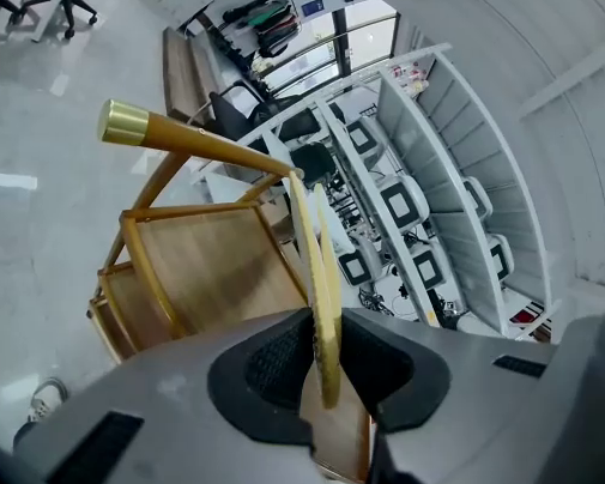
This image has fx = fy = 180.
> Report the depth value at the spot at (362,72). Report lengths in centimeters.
73.7 cm.
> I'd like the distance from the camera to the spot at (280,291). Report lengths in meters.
0.385 m.
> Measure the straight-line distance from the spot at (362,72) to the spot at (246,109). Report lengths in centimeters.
271.0 cm.
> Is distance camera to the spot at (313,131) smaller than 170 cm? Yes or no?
Yes.
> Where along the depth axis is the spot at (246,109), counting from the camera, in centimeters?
266.7 cm.
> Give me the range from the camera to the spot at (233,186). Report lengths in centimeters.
126.5 cm.
